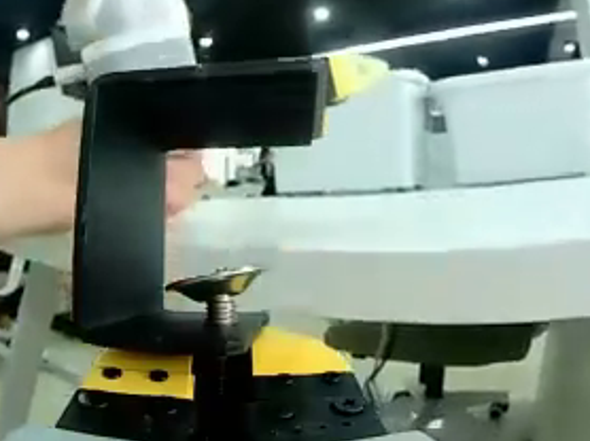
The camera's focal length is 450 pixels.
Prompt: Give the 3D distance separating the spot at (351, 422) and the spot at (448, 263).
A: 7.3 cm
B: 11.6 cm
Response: A: 7.3 cm

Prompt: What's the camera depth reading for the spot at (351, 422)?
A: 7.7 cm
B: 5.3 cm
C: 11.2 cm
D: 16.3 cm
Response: A: 7.7 cm

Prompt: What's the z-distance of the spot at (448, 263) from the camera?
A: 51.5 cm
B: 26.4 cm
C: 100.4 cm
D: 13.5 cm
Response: D: 13.5 cm

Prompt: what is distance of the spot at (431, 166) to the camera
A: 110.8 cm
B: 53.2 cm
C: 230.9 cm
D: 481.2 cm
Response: A: 110.8 cm

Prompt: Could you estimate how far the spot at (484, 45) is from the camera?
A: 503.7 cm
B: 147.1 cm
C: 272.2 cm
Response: A: 503.7 cm

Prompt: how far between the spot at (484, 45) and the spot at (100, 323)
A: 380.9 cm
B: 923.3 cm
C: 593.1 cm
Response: C: 593.1 cm

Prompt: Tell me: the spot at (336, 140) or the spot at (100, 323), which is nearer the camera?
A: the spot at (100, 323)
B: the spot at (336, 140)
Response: A: the spot at (100, 323)

